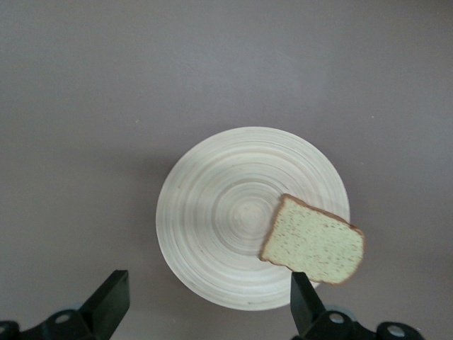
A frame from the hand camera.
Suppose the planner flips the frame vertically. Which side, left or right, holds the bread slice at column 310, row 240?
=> Right.
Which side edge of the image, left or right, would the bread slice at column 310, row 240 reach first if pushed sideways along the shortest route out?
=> Right.
